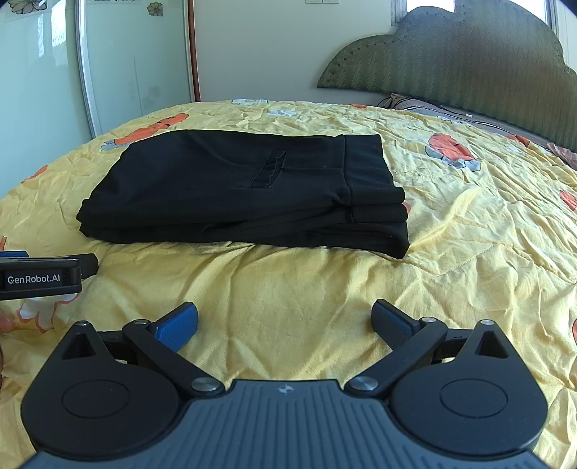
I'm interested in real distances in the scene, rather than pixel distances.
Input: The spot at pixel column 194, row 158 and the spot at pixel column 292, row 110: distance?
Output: 37.4 cm.
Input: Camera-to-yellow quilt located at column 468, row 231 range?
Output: 20.0 cm.
